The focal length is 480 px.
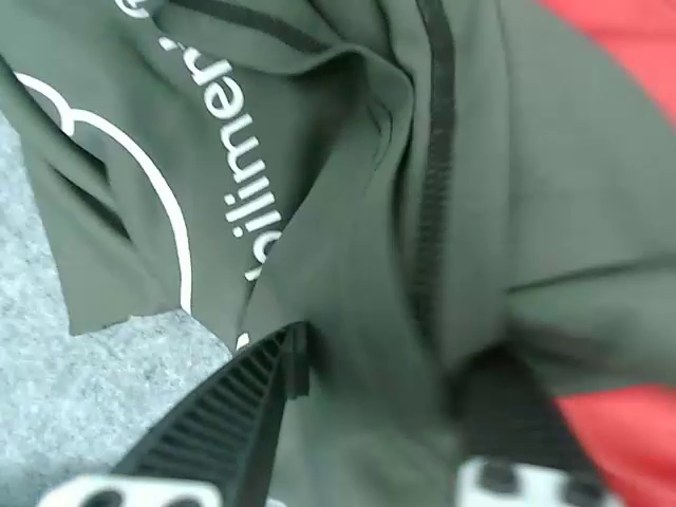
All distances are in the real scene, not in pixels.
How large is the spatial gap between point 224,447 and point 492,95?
0.10m

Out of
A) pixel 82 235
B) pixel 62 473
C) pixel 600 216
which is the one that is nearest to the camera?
pixel 600 216

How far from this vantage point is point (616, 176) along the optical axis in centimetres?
12.0

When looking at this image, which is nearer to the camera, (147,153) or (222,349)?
(147,153)

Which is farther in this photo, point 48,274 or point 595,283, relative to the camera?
point 48,274

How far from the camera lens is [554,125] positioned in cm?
12.2

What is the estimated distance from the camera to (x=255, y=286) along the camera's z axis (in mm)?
153

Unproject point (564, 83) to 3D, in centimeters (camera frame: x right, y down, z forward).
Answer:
(5.8, -4.3, 12.2)

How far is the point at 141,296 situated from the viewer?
0.17 meters

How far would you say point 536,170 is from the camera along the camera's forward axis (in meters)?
0.12

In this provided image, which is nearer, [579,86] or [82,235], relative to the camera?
[579,86]

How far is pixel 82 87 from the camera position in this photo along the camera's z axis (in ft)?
0.48

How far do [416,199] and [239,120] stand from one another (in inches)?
2.61

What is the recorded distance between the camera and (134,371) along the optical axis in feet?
0.65

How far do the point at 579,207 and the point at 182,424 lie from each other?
10.6 centimetres

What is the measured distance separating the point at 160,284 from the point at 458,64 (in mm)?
115

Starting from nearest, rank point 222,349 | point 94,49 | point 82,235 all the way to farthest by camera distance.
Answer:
point 94,49
point 82,235
point 222,349

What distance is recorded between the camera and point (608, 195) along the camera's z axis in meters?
0.12

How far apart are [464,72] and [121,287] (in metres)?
0.13

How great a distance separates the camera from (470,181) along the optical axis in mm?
119

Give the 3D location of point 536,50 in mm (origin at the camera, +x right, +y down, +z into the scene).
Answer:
(51, -52, 121)

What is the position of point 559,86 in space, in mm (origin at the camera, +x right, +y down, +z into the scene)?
(57, -43, 121)
